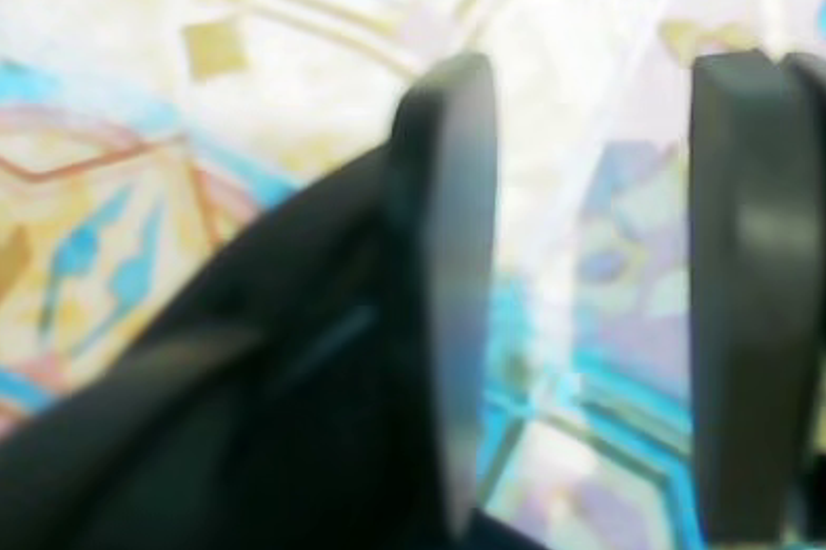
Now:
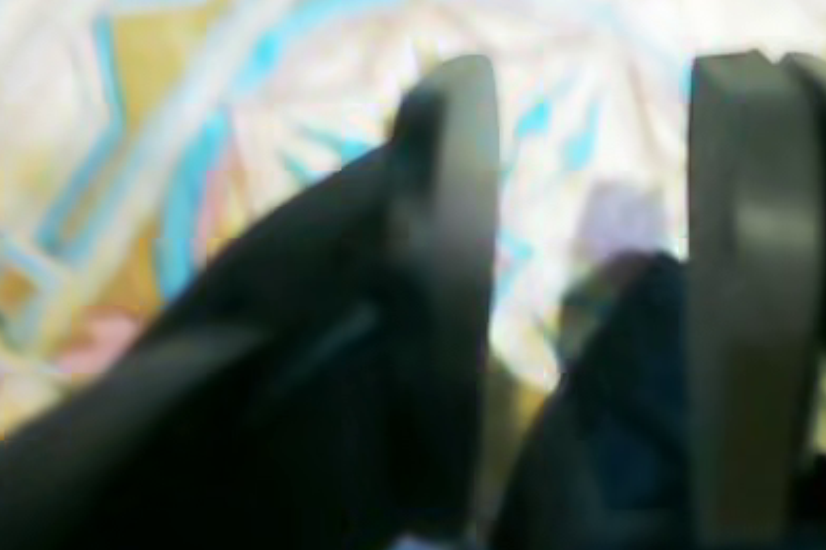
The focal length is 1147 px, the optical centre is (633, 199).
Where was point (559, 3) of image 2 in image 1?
[98, 108]
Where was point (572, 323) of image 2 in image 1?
hidden
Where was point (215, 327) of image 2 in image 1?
on the gripper
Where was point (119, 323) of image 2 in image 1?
out of view
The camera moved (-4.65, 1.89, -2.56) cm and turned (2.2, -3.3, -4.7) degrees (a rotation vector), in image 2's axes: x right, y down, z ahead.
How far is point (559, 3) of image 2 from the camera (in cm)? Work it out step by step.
In image 1: (98, 108)
Lens distortion: small
Without the rotation = (98, 108) rotated by (-2.2, 3.3, 4.7) degrees = (185, 114)
Disparity in x = 185 - 559 = -374 px
Pixels from centre = 185 - 633 = -448 px
Depth = (focal length * move right - pixels from centre * move ahead) / disparity = (1147 * (-4.65) - (-448) * (-2.56)) / (-374) = (-5333.55 - 1146.88) / (-374) = -6480.43 / (-374) = 17.3 cm
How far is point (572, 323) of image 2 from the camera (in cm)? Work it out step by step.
In image 1: hidden, so can't triangulate
Depth by eye ≈ 16.7 cm
